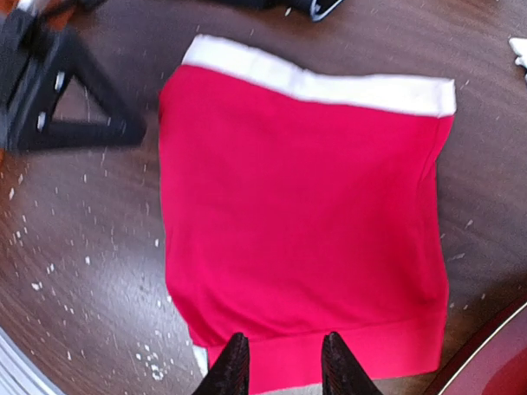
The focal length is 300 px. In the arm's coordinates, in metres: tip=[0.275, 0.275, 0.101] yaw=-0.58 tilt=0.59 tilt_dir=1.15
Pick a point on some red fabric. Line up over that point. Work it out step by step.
Red fabric: at (299, 204)
Where the gripper would land: (299, 300)
Offset right in the image ≈ 0.001 m
Offset up in the image ≈ 0.058 m
Image right, in the arm's axes = (cos(yaw), sin(yaw)) = (cos(-0.58), sin(-0.58)) = (0.836, -0.548)
Image up, in the arm's axes = (-sin(yaw), cos(yaw)) = (0.548, 0.836)
Move = offset right · image right + offset up · image up = 0.001 · (0.836, -0.548) + 0.058 · (0.548, 0.836) = (0.033, 0.048) m
New position = tip + move = (0.275, 0.275) + (0.033, 0.048) = (0.308, 0.323) m
Length of the move = √(0.033² + 0.048²) = 0.058 m
Lined up before the move (within 0.02 m)? 0.058 ≥ 0.02, so no
